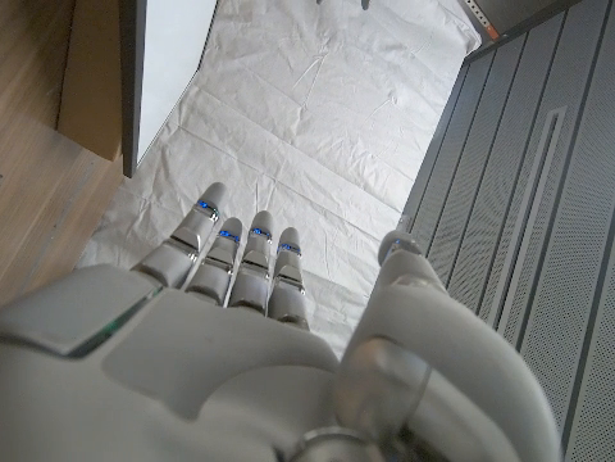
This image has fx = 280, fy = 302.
Find which of point (236, 176) and point (408, 53) lies farther from the camera. Answer in a sentence.
=> Point (408, 53) sits farther back.
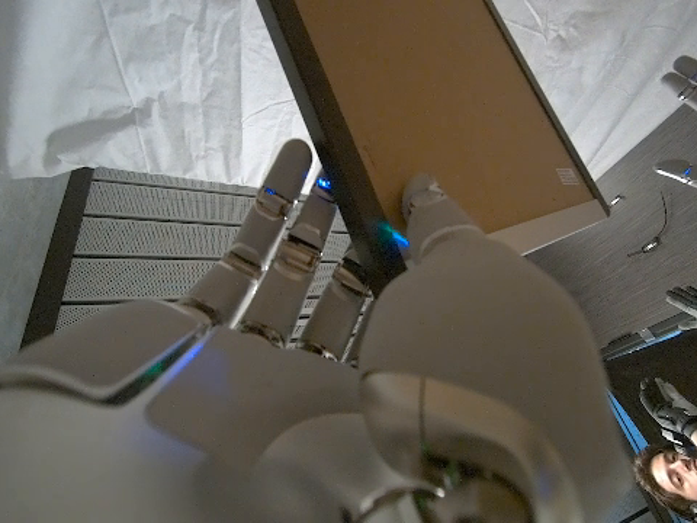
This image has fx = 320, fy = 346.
Find which of point (674, 140) and point (54, 259) lies farther from the camera. Answer in a sentence.
=> Point (674, 140) sits farther back.
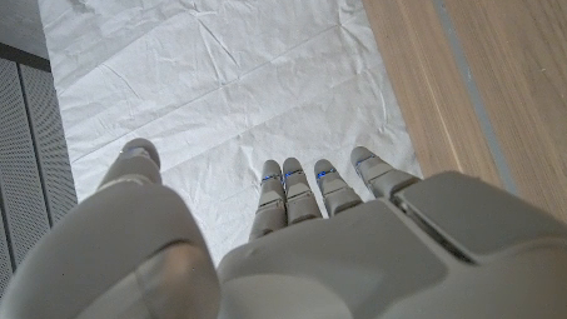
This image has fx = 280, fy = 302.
Find which of point (130, 20) and point (44, 100) lies farther from the camera. Answer in a sentence.
=> Point (44, 100) sits farther back.
